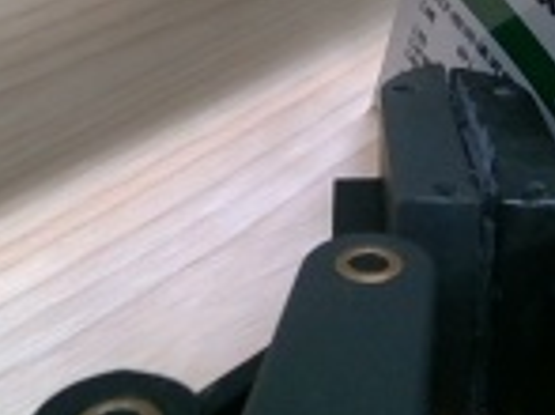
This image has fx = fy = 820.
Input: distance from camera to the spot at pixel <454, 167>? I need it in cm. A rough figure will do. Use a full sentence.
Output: From where the picture was taken, the spot at pixel <454, 167> is about 8 centimeters away.
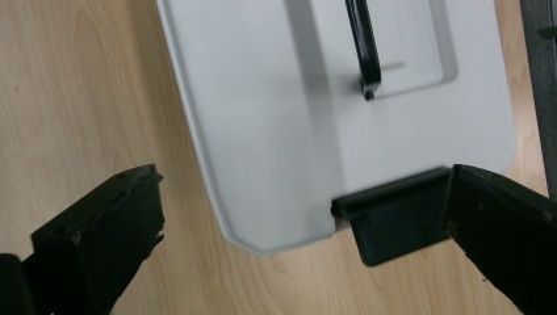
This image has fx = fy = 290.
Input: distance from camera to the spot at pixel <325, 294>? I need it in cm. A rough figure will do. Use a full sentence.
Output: From where the picture was taken, the spot at pixel <325, 294> is about 30 centimeters away.
